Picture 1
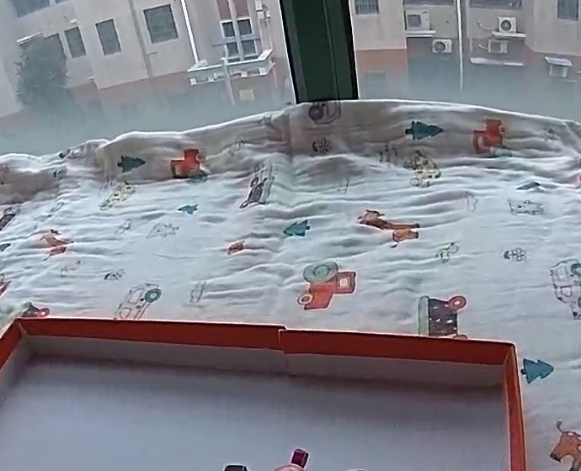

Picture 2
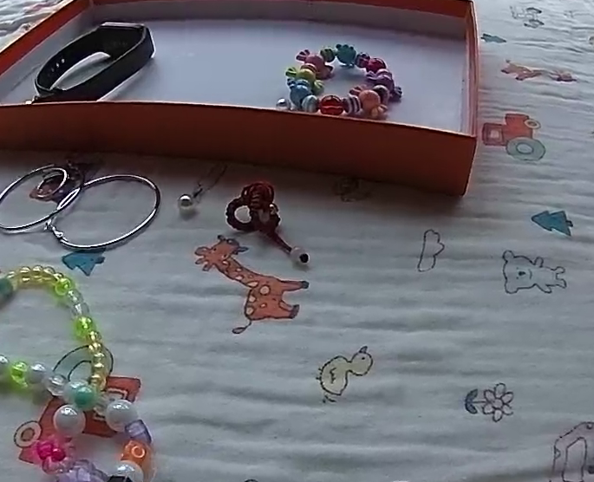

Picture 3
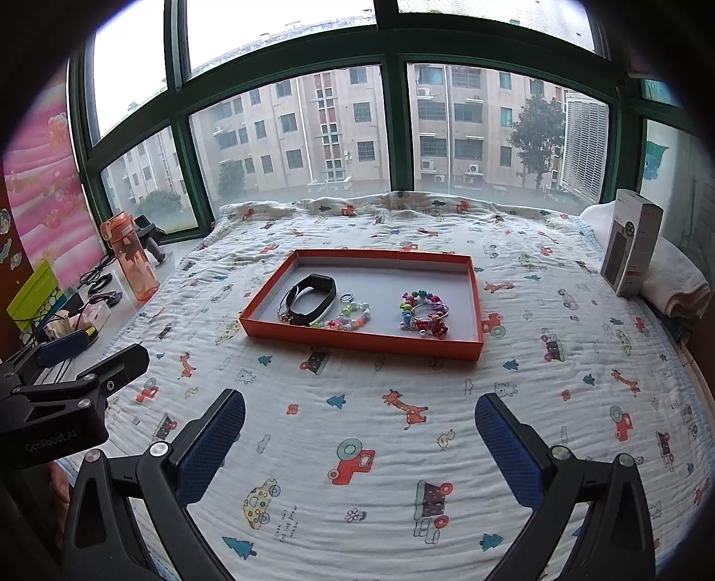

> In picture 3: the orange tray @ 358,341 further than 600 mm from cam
no
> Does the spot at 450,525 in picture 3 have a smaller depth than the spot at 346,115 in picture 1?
yes
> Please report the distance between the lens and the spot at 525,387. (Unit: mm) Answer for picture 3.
244
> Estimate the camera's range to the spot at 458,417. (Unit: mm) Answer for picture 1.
227
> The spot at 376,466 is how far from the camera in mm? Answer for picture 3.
207
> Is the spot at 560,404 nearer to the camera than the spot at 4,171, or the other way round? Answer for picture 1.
spot at 560,404
